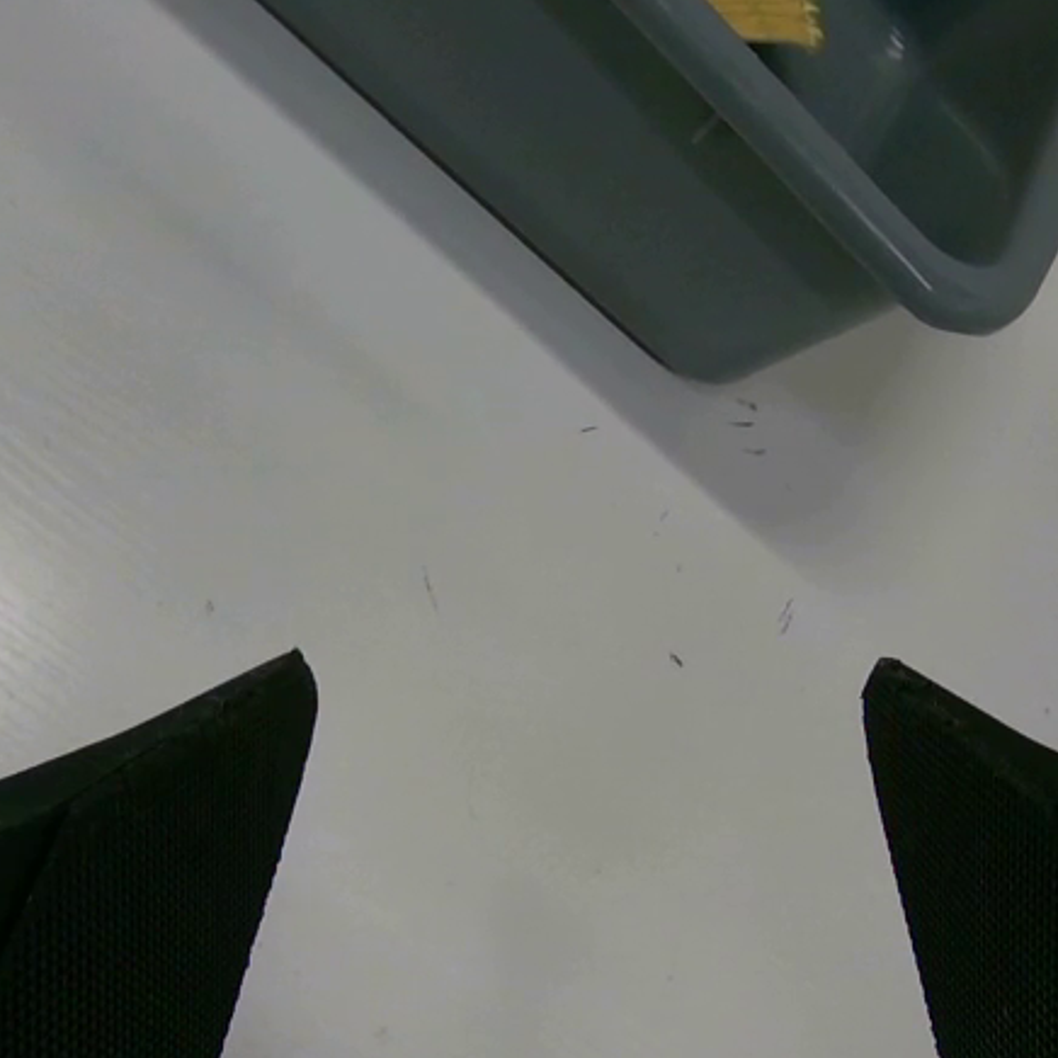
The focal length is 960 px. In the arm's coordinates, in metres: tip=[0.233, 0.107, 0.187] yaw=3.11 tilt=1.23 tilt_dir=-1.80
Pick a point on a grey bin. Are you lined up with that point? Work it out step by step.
Grey bin: at (797, 224)
Spot straight below the gripper: (333, 765)
Gap right in the image ≈ 0.103 m
Gap up in the image ≈ 0.163 m
Image right, in the arm's axes = (cos(yaw), sin(yaw)) = (cos(3.11), sin(3.11)) = (-1.000, 0.032)
Image up, in the arm's axes = (-sin(yaw), cos(yaw)) = (-0.032, -1.000)
Move = gap right × image right + gap up × image up = 0.103 × (-1.000, 0.032) + 0.163 × (-0.032, -1.000) = (-0.108, -0.160) m
Target = tip + move = (0.233, 0.107) + (-0.108, -0.160) = (0.125, -0.053) m
Length of the move = √((-0.108)² + (-0.160)²) = 0.193 m
Lined up (within 0.02 m)? 0.193 ≥ 0.02, so no
